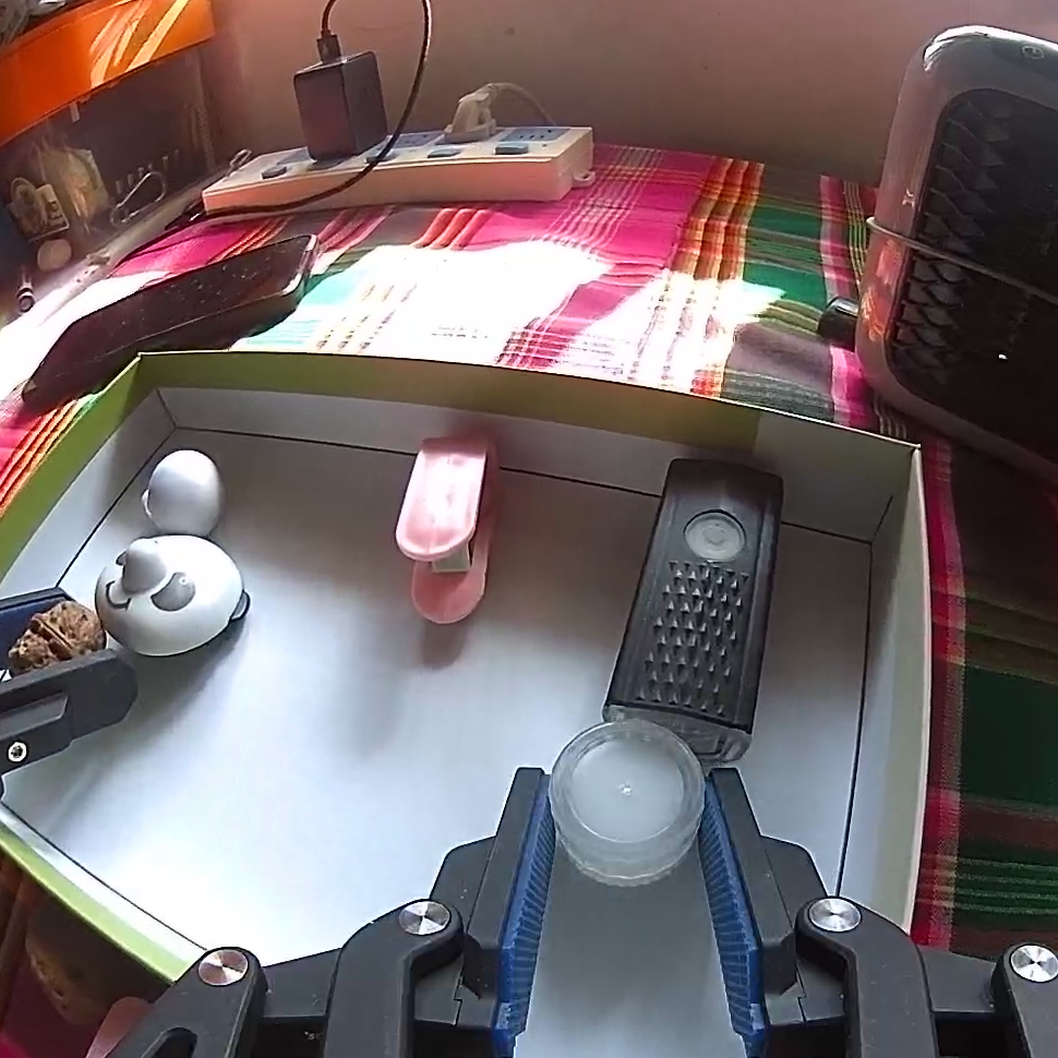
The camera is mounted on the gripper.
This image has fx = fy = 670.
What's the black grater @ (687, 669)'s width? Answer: Somewhere near 1.1 inches.
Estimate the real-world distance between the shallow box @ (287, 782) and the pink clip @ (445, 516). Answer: 2.7 inches or so.
